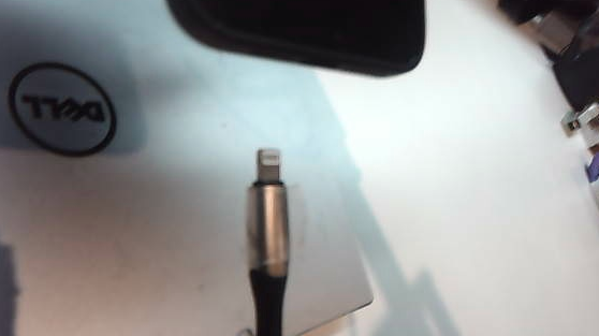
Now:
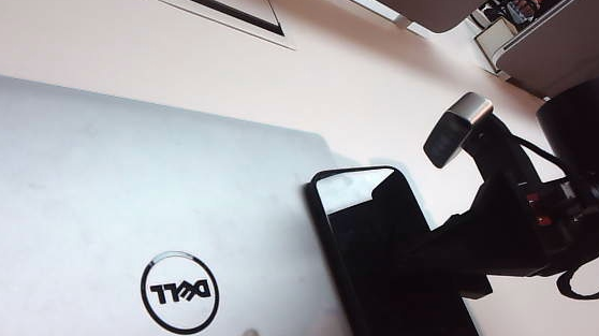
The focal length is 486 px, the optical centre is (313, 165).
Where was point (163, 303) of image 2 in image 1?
[38, 117]
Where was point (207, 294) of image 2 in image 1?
[100, 119]
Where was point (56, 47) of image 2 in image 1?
out of view
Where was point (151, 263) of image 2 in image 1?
[26, 71]
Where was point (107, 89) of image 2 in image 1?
out of view
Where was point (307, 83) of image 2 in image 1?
out of view
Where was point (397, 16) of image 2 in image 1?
out of view
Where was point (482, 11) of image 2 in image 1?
out of view
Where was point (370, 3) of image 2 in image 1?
out of view
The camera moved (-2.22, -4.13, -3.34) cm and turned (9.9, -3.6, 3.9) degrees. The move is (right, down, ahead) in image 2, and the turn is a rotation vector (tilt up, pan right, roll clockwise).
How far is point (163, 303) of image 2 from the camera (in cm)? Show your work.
Same point in image 1: (38, 117)
Lens distortion: small
Without the rotation = (38, 117) rotated by (-9.9, 3.6, -3.9) degrees = (77, 219)
Parallax in x = 77 - 163 = -86 px
Pixels from centre = 77 - 313 = -236 px
Depth = (focal length * move right - pixels from centre * move ahead) / parallax = (486 * (-2.22) - (-236) * (-3.34)) / (-86) = (-1078.92 - 788.24) / (-86) = -1867.16 / (-86) = 21.7 cm
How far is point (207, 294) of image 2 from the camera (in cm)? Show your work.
Same point in image 1: (100, 119)
Lens distortion: small
Without the rotation = (100, 119) rotated by (-9.9, 3.6, -3.9) degrees = (136, 216)
Parallax in y = 216 - 294 = -78 px
Pixels from centre = 216 - 165 = 51 px
Depth = (focal length * move down - pixels from centre * move ahead) / parallax = (486 * (-4.13) - 51 * (-3.34)) / (-78) = (-2007.18 - (-170.34)) / (-78) = -1836.84 / (-78) = 23.5 cm
